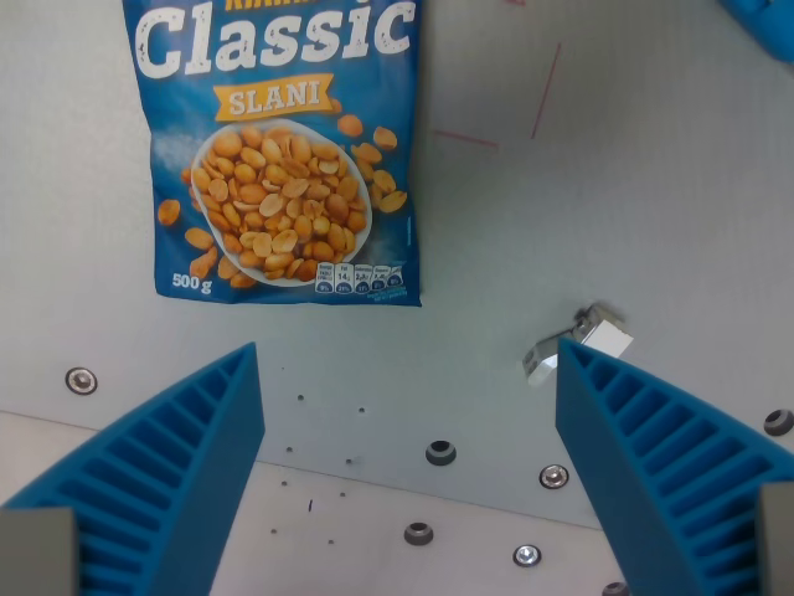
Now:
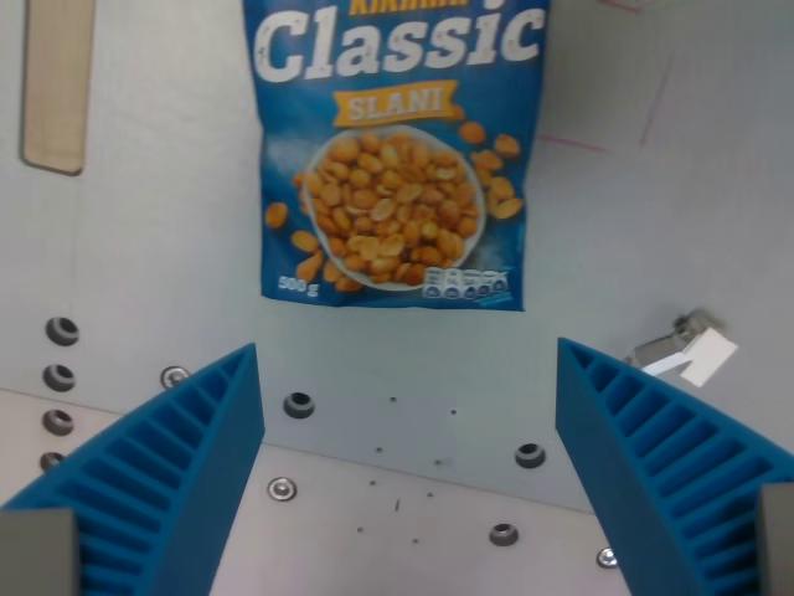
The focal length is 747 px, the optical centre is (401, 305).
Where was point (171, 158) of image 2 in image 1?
[63, 156]
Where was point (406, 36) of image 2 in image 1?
[281, 30]
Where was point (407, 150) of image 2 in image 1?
[288, 144]
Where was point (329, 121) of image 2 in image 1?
[211, 116]
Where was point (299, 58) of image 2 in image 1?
[178, 54]
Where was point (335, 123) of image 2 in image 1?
[217, 118]
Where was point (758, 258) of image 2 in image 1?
[652, 252]
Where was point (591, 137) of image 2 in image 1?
[480, 133]
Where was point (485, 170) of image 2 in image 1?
[366, 163]
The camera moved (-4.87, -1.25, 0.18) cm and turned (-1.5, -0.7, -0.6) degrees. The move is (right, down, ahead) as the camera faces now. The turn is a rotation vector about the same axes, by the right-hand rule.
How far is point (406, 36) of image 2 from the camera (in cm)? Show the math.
Same point in image 1: (281, 30)
Lens distortion: small
Corrected for the turn = (281, 30) rotated by (1.5, 0.7, 0.6) degrees = (292, 7)
Parallax in x = 292 − 406 = -114 px
Pixels from centre = 292 − 401 = -109 px
Depth = (focal length × move right − pixels from centre × move ahead) / parallax = (747 × (-4.87) − (-109) × 0.18) / (-114) = (-3637.89 − (-19.62)) / (-114) = -3618.27 / (-114) = 31.7 cm
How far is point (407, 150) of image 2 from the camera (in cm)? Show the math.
Same point in image 1: (288, 144)
Lens distortion: small
Corrected for the turn = (288, 144) rotated by (1.5, 0.7, 0.6) degrees = (298, 123)
Parallax in x = 298 − 407 = -109 px
Pixels from centre = 298 − 401 = -103 px
Depth = (focal length × move right − pixels from centre × move ahead) / parallax = (747 × (-4.87) − (-103) × 0.18) / (-109) = (-3637.89 − (-18.54)) / (-109) = -3619.35 / (-109) = 33.2 cm
